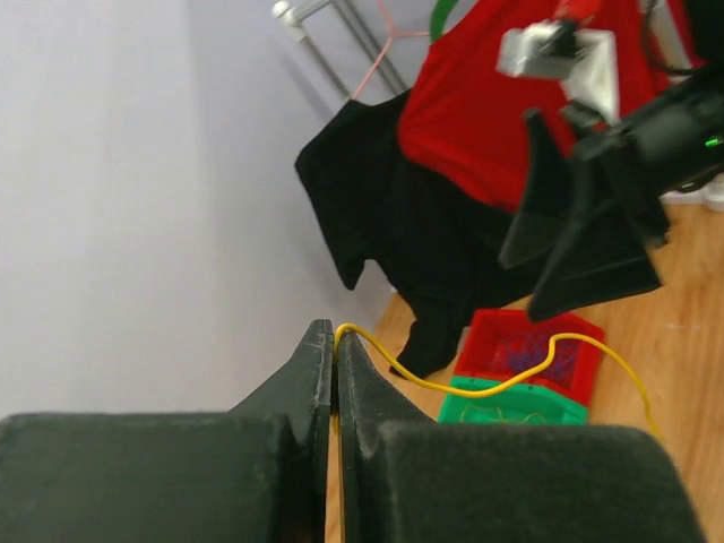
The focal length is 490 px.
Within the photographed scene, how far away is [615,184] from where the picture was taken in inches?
10.55

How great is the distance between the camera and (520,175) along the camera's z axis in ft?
2.72

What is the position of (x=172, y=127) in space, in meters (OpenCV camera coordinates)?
(-0.289, -0.219, 0.730)

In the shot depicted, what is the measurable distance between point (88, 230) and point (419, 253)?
1.670 ft

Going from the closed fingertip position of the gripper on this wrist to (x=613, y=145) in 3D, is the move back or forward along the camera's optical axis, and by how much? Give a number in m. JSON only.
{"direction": "forward", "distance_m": 0.110}

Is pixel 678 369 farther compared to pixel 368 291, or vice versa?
pixel 368 291

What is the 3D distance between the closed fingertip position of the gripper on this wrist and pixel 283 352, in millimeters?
742

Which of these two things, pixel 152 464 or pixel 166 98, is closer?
pixel 152 464

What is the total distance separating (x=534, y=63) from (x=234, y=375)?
0.68m

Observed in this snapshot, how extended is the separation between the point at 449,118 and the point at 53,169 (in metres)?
0.56

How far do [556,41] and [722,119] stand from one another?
10.6cm

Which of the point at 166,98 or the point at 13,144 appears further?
the point at 166,98

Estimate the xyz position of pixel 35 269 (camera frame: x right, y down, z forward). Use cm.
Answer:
(-42.5, -0.2, 61.0)

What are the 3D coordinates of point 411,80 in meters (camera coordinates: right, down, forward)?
(0.101, -0.398, 1.029)

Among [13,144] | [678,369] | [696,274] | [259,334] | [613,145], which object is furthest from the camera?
[259,334]

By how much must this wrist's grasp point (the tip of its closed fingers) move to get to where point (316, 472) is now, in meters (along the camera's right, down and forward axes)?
(0.003, 0.001, -0.099)

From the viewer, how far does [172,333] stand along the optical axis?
2.416 ft

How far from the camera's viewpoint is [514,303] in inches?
33.85

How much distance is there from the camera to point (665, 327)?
2.238ft

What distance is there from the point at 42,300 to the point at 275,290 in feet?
1.19

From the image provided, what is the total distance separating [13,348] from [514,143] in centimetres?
77.2

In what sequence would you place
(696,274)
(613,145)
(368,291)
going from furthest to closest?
(368,291)
(696,274)
(613,145)

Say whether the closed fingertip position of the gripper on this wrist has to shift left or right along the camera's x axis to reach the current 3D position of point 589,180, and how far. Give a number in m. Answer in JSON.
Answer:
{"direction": "right", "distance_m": 0.131}

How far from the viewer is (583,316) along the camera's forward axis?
0.77 m

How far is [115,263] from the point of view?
2.223ft

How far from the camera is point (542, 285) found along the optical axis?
317 mm

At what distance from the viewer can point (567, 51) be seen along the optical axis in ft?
0.91
